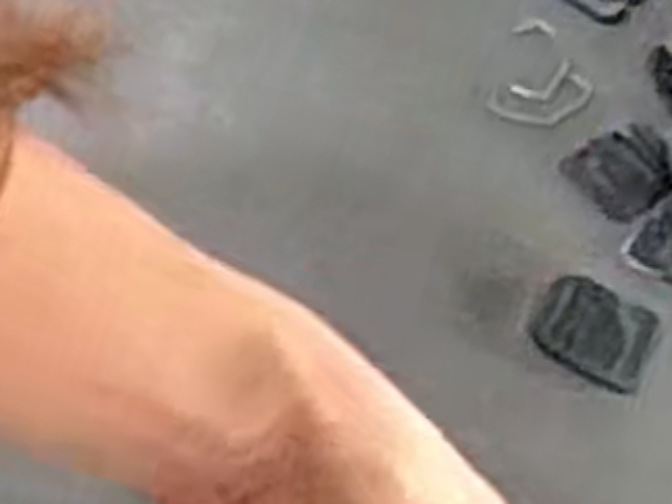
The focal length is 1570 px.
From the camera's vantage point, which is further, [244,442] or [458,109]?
[458,109]

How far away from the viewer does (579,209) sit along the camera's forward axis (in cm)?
51.0

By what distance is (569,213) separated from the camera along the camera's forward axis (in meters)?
0.508

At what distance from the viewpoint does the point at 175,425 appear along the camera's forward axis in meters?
0.309

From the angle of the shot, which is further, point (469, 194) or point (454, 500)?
point (469, 194)

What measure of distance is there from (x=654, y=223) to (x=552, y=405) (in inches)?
2.99

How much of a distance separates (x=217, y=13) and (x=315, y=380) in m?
0.274

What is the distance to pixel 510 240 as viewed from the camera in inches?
19.51

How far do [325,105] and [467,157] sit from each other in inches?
2.05

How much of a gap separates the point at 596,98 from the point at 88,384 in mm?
282

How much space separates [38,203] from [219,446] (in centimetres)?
6.0

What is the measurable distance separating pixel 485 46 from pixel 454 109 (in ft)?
0.098

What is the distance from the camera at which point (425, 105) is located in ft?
1.744

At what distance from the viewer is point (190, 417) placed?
1.014 ft

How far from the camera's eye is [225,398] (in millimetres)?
309

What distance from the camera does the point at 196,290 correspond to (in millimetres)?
307

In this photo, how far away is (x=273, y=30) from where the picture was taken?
1.817 feet

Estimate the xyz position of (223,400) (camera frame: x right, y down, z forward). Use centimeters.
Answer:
(-2.2, 2.9, 30.9)

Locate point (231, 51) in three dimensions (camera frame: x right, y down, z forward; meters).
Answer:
(-0.036, -0.070, 0.548)

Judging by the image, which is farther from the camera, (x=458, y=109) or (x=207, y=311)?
(x=458, y=109)

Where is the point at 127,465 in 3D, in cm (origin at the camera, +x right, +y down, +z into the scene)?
(-4.2, 4.3, 31.7)
